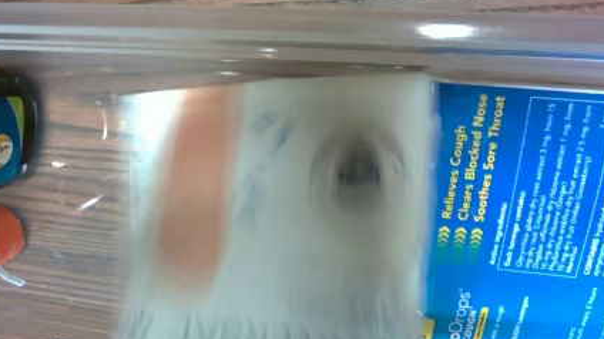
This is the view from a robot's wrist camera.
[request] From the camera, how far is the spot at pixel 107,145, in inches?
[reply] 7.7 inches
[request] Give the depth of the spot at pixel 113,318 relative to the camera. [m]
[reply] 0.210 meters
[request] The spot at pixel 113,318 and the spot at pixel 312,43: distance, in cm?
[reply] 15.5 centimeters
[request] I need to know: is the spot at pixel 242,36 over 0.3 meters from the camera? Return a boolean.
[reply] false
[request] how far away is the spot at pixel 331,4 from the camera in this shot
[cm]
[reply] 17.9 centimeters
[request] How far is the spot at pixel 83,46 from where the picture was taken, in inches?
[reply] 7.4 inches
